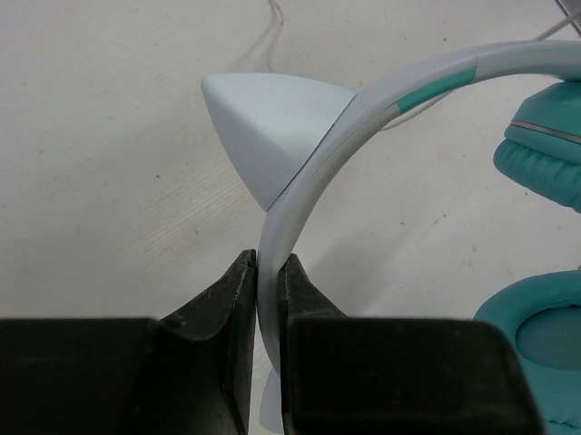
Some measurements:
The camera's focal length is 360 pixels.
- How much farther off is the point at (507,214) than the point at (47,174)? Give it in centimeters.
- 11.7 centimeters
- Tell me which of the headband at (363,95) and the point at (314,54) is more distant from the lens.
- the point at (314,54)
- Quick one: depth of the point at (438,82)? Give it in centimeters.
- 10.2 centimeters
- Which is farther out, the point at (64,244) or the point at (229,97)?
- the point at (64,244)
